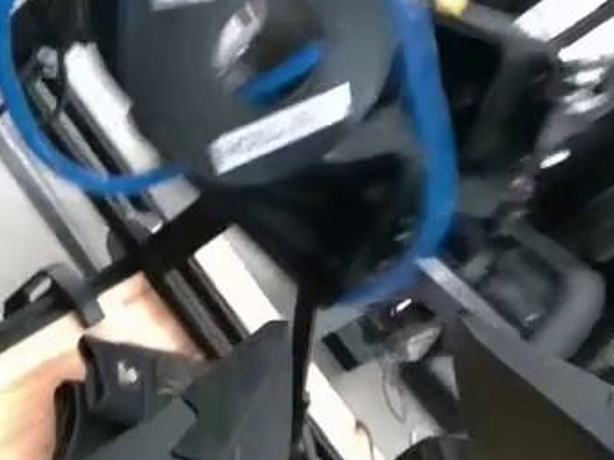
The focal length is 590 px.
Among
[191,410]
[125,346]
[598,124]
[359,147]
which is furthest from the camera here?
[125,346]

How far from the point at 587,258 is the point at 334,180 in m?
0.13

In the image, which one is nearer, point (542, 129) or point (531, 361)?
point (531, 361)

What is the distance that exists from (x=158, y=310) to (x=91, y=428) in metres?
0.19

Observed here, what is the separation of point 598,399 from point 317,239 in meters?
0.12

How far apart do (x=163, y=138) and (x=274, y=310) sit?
62.2cm

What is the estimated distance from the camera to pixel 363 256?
182 millimetres

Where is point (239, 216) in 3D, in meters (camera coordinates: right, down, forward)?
(-0.019, -0.004, 0.171)

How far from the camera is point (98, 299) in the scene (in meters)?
0.51

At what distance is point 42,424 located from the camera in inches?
15.67

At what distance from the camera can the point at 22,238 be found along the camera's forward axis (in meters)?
1.54

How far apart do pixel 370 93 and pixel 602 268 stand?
0.506ft

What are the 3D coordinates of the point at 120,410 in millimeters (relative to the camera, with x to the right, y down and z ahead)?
(-126, 121, 392)

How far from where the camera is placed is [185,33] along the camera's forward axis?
11.9 cm

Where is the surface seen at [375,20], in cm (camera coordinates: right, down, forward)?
(1.7, -5.0, 14.2)

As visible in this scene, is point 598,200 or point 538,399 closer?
point 538,399

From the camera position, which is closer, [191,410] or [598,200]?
[191,410]

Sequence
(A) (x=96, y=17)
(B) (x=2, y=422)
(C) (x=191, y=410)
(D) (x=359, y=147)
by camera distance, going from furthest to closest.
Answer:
(B) (x=2, y=422), (D) (x=359, y=147), (A) (x=96, y=17), (C) (x=191, y=410)

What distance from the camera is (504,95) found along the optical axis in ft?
0.65

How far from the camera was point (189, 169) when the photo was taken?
13.5cm

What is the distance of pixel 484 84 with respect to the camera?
20.3 cm

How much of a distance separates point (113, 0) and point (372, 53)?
0.06 m

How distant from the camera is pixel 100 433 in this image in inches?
15.31
